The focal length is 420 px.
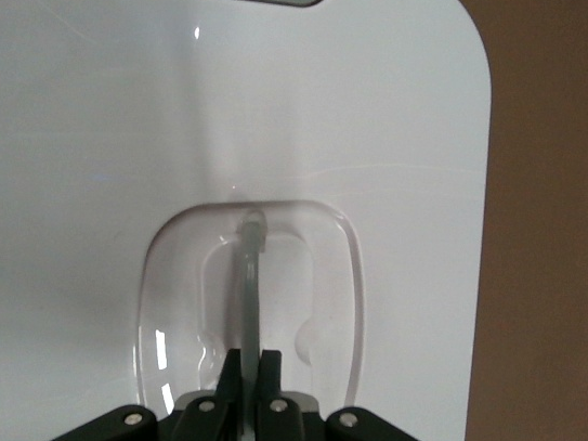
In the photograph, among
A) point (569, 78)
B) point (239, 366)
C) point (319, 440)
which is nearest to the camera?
point (319, 440)

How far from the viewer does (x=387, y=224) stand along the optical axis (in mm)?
200

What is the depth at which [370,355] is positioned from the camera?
0.682 ft

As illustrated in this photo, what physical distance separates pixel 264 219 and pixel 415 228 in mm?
73

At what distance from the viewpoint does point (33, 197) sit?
6.34 inches

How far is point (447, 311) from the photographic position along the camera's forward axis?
0.703ft

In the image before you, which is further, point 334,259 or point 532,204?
point 532,204

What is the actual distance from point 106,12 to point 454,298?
201 mm

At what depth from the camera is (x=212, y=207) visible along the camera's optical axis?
18.1cm

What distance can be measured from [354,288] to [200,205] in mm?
82

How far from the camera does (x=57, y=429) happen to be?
17.2 cm

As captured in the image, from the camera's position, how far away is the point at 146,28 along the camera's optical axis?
0.161 meters

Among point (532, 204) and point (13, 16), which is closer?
point (13, 16)

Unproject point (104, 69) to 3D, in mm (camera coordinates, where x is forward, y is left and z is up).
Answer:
(163, 74, 59)

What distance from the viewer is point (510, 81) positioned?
376mm

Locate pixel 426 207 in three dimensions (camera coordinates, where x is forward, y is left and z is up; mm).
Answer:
(203, -63, 6)

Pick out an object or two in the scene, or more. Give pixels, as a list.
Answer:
- clear handle (250,281)

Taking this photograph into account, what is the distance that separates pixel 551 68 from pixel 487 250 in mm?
171
